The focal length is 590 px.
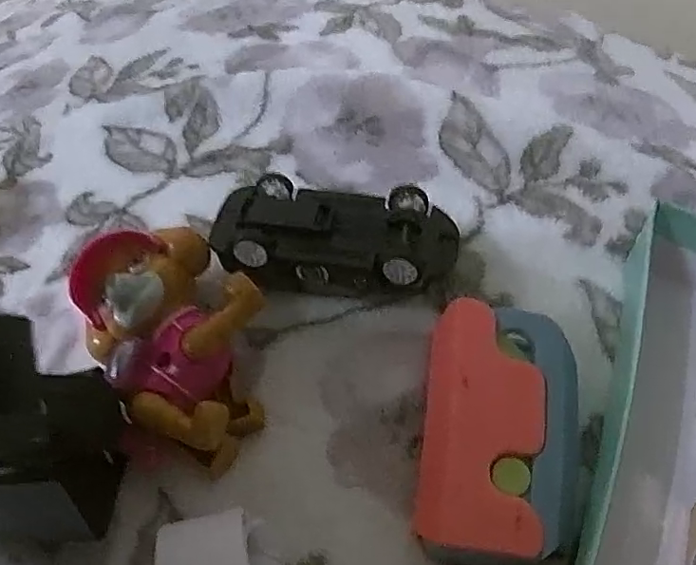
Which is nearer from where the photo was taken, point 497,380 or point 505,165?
point 497,380

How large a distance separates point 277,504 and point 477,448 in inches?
2.17

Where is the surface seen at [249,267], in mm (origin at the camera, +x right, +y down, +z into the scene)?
(-29, -5, 176)

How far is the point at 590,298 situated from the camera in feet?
0.616

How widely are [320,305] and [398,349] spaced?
0.029m

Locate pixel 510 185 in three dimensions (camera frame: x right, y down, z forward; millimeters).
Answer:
(63, -40, 220)

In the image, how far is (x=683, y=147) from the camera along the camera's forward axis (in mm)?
243

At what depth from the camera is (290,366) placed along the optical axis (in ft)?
0.567

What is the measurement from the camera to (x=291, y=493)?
0.148 m

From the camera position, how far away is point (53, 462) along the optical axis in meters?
0.117

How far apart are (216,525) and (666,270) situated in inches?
6.74

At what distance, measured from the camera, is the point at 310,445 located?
157mm

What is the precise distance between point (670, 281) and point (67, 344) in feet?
0.691

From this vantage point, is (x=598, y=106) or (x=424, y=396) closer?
(x=424, y=396)

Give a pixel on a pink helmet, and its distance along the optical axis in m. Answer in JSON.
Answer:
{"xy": [87, 268], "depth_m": 0.158}

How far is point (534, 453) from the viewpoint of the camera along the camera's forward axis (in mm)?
136

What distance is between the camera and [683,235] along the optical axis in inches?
7.01

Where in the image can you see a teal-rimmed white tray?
(642,324)

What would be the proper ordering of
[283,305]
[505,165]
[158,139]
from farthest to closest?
[158,139] > [505,165] > [283,305]
